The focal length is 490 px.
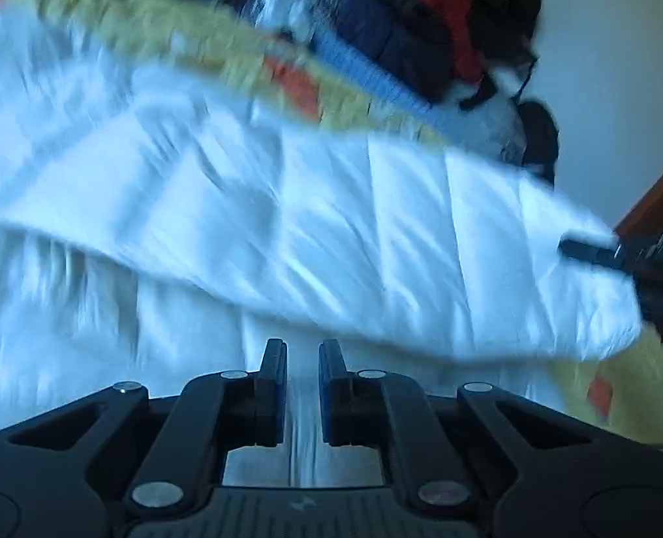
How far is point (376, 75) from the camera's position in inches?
32.76

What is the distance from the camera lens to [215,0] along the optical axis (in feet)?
2.41

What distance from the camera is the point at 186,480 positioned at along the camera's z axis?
63 millimetres

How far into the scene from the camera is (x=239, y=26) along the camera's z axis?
63.6 cm

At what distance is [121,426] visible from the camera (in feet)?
0.25

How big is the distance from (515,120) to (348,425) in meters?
1.89

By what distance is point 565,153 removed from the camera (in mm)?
2043

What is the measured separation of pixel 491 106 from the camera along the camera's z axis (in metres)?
1.73

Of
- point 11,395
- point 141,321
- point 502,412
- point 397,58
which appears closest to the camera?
point 502,412

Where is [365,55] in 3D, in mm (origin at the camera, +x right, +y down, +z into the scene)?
(117, -686, 1463)

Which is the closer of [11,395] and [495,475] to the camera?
[495,475]

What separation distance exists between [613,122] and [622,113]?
0.221 feet

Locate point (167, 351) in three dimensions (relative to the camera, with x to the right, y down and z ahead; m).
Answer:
(-0.070, 0.036, 0.198)

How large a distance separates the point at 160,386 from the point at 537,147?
2049mm

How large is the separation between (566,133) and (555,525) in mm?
2318

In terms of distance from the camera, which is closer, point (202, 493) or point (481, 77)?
point (202, 493)

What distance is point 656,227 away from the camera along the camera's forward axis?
6.508ft
